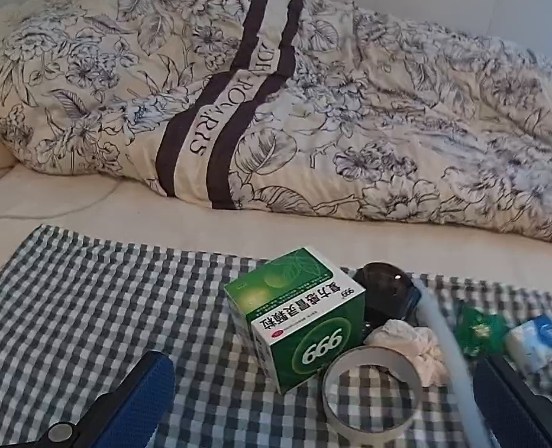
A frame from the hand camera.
**Question:** Checking: how far is the spot at (184, 51) from my camera right now?
A) 0.69 m B) 0.43 m C) 0.16 m D) 0.27 m
**Answer:** A

**Question:** What's the length of the vector from the spot at (512, 303) to the spot at (306, 329)?
A) 0.27 m B) 0.13 m
**Answer:** A

**Question:** When you look at this photo, can you tell me which of the two, the spot at (387, 70) or the spot at (297, 276), is positioned farther away from the camera that took it?
A) the spot at (387, 70) B) the spot at (297, 276)
**Answer:** A

